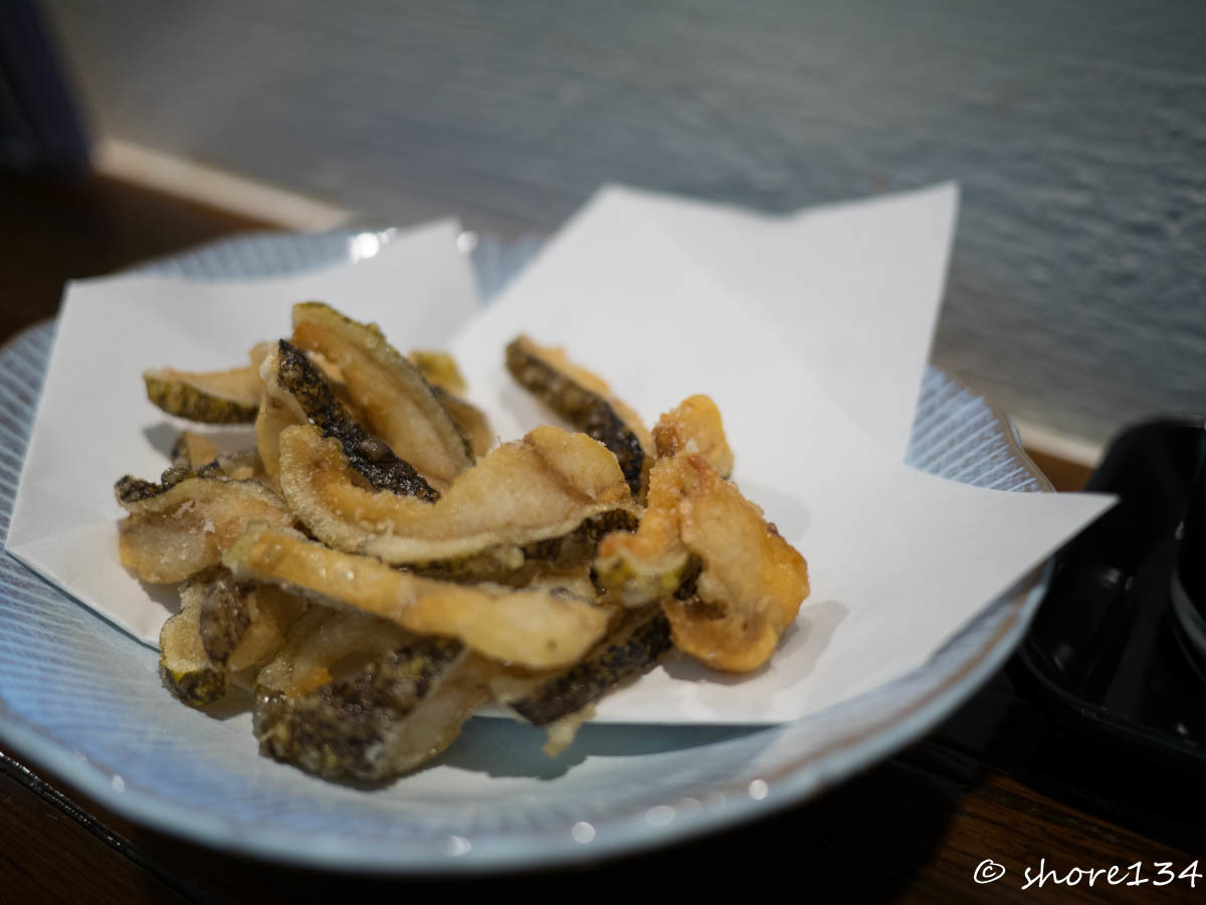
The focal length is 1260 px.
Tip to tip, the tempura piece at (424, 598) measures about 3 inches.
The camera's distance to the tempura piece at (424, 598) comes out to 9 inches.
